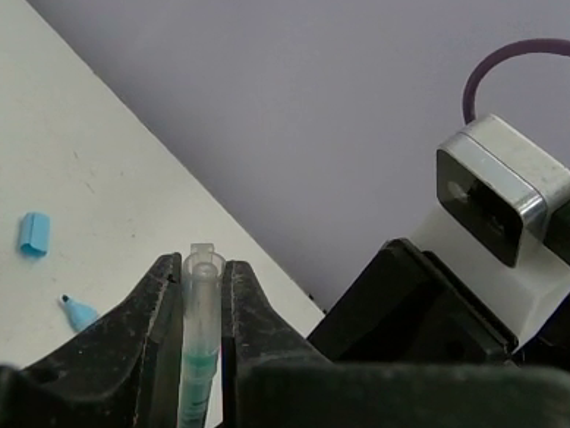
Query: Is pixel (x=125, y=131) out past 0.4 m from the camera?
Result: yes
Query: Which of pixel (x=352, y=129) and pixel (x=550, y=326) is the camera farther from?
Result: pixel (x=352, y=129)
Query: Say whether pixel (x=402, y=28) is located less than 1 m from the camera that shot this.
Result: yes
Query: In this picture, how far from the camera is pixel (x=137, y=356)? Measure in metres. Just the number.
Result: 0.082
Query: Tell me how far it is between pixel (x=352, y=129) and pixel (x=330, y=28). Measure in metres. Just the number.
Result: 0.130
Query: Using depth, how far is pixel (x=550, y=326) from pixel (x=137, y=356)? Measure in metres. Just the number.
Result: 0.240
Query: Please report the distance between the lens and pixel (x=279, y=12). Measure in metres. Just the number.
Result: 0.728
